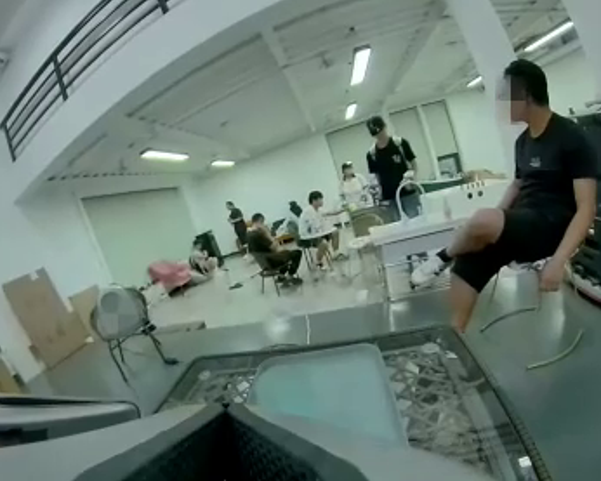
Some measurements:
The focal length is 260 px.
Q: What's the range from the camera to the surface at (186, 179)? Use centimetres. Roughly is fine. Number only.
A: 598
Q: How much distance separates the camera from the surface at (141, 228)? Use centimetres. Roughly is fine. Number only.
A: 467
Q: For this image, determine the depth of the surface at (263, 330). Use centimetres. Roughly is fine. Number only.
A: 211
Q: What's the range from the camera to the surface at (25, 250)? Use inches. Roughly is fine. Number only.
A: 93
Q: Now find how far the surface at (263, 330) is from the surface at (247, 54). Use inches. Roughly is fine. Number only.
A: 111
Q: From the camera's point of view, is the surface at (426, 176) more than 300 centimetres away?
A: yes
